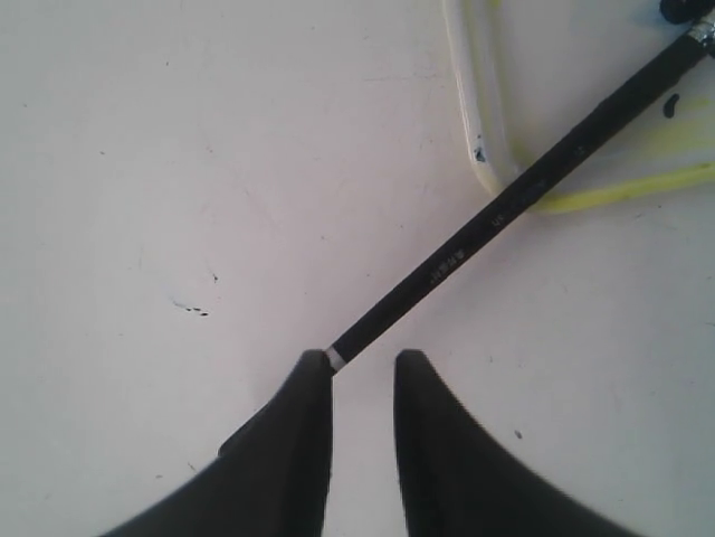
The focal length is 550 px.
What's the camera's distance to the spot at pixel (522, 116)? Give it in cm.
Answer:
Looking through the camera, the spot at pixel (522, 116) is about 23 centimetres away.
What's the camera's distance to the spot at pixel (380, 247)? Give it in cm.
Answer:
Looking through the camera, the spot at pixel (380, 247) is about 23 centimetres away.
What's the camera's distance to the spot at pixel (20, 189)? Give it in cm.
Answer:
Looking through the camera, the spot at pixel (20, 189) is about 22 centimetres away.
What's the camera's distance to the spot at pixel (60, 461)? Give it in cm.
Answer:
Looking through the camera, the spot at pixel (60, 461) is about 23 centimetres away.
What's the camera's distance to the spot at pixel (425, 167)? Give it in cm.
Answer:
Looking through the camera, the spot at pixel (425, 167) is about 23 centimetres away.
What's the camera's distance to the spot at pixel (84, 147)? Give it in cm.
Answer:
Looking through the camera, the spot at pixel (84, 147) is about 22 centimetres away.
